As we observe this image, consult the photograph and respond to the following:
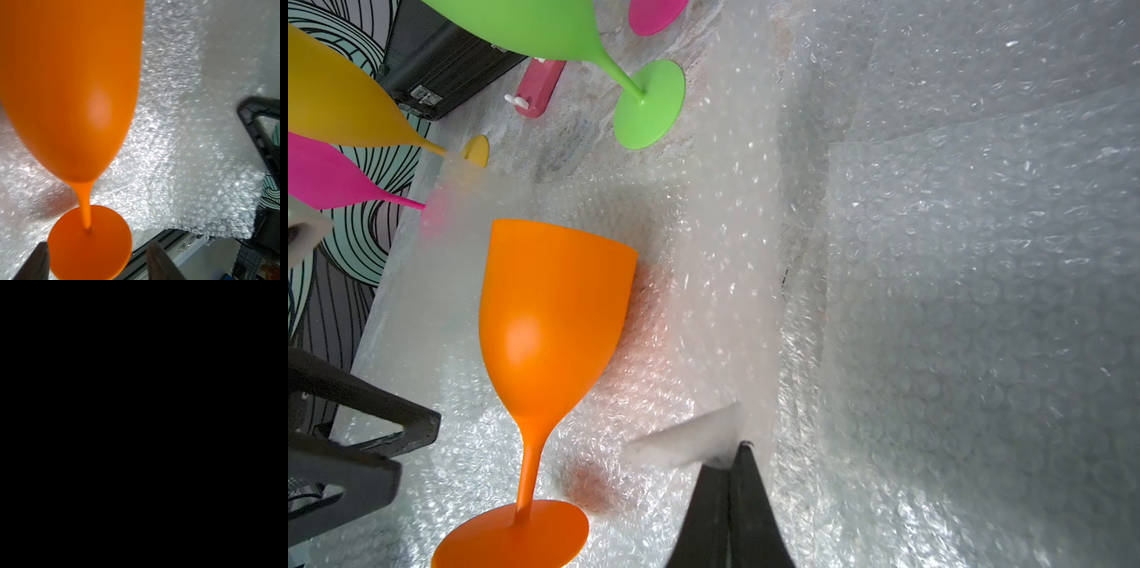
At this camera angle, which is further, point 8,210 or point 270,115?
point 270,115

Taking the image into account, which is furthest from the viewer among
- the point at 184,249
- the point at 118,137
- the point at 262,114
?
the point at 184,249

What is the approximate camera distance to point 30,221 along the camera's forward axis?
5.83 inches

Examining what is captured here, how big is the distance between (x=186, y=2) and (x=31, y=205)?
0.24 meters

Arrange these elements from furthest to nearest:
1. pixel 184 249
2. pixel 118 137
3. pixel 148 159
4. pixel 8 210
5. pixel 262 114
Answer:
1. pixel 184 249
2. pixel 148 159
3. pixel 262 114
4. pixel 8 210
5. pixel 118 137

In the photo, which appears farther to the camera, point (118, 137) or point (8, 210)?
point (8, 210)

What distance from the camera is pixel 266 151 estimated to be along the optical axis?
0.20 metres

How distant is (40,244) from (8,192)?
0.07 m

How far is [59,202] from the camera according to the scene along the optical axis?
0.17 metres

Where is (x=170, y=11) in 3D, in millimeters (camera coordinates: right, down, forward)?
(26, -116, 190)

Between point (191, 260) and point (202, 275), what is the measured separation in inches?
5.90

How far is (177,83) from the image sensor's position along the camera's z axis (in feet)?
0.75

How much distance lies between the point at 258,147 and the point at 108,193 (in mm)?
152

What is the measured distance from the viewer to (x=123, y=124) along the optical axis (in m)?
0.10

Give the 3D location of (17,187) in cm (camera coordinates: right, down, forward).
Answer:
(-10.0, 3.7, 13.2)

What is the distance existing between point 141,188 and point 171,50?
0.15m

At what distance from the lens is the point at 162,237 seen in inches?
12.94

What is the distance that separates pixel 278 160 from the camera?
0.20 meters

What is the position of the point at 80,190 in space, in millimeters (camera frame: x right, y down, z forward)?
(-37, 30, 108)

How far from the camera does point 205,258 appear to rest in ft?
1.76

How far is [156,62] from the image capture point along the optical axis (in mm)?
198

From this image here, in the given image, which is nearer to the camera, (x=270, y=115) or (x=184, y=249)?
(x=270, y=115)

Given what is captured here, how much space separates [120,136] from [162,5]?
0.462ft
